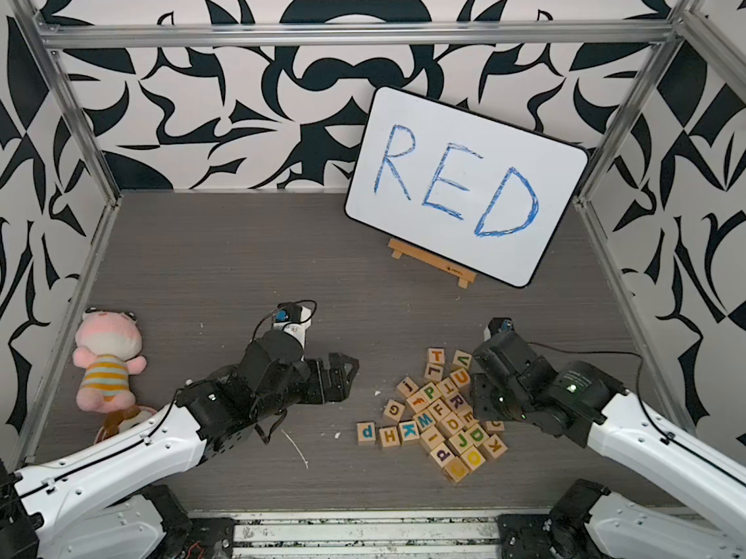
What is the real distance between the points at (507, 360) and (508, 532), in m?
0.335
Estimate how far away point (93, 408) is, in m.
0.827
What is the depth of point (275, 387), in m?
0.625
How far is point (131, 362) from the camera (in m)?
0.921
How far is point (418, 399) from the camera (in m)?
0.875
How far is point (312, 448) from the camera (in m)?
0.851
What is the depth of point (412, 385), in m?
0.893
